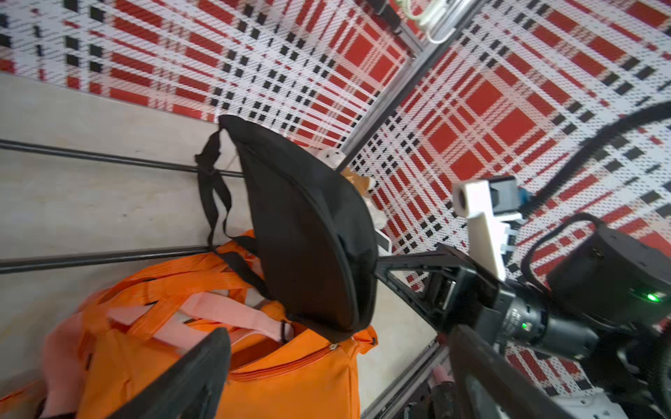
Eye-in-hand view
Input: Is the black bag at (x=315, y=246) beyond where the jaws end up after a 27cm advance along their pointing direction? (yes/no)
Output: no
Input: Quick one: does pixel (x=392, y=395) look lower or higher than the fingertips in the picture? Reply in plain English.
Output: Pixel (x=392, y=395) is lower in the picture.
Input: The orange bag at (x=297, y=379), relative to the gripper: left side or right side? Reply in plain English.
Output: To line up with the orange bag at (x=297, y=379), the gripper must shift left.
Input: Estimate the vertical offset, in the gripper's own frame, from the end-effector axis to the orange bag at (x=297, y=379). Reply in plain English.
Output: Seen from the wrist camera, the orange bag at (x=297, y=379) sits off the gripper axis vertically, at 25.4cm down.
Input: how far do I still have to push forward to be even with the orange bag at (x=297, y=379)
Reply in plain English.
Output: Along where the gripper points, the separation between its tips and the orange bag at (x=297, y=379) is 12.6cm.
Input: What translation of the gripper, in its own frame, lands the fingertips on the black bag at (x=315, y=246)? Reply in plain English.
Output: The fingertips will meet the black bag at (x=315, y=246) after a gripper-frame move of 2.2cm left, 4.4cm down and 12.1cm forward.
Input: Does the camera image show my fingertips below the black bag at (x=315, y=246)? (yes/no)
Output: Yes.
